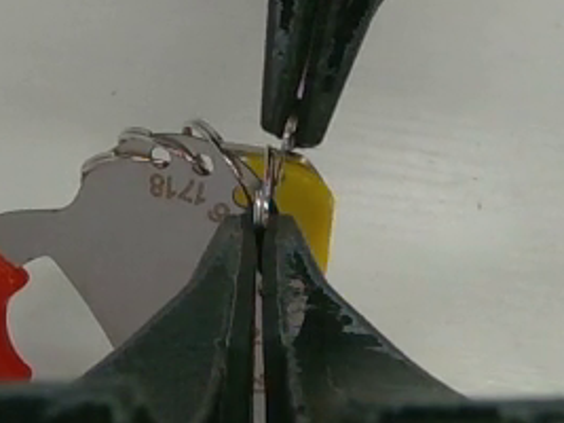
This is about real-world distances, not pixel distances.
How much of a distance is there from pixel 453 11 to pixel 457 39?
0.043 ft

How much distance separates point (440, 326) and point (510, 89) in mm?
92

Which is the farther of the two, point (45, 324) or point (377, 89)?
point (377, 89)

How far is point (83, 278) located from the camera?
161mm

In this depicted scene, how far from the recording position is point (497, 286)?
9.98 inches

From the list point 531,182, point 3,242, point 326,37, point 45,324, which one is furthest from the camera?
point 531,182

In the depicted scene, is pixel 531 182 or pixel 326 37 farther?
pixel 531 182

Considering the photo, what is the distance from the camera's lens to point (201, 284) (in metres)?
0.110

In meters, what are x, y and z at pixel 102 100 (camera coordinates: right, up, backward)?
(-0.063, 0.039, -0.285)

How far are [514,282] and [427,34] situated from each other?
3.87 inches

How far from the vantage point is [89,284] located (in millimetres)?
161

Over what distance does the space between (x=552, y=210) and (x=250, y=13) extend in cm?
12.8

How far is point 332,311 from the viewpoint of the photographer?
0.100 m

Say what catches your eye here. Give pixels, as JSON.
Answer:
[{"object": "keyring", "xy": [182, 149]}]

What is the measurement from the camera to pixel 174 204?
0.499ft

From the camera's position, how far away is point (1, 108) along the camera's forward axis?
0.284m

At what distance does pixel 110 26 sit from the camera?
0.986 feet

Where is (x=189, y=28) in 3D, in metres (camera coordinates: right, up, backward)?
(-0.034, 0.068, -0.300)
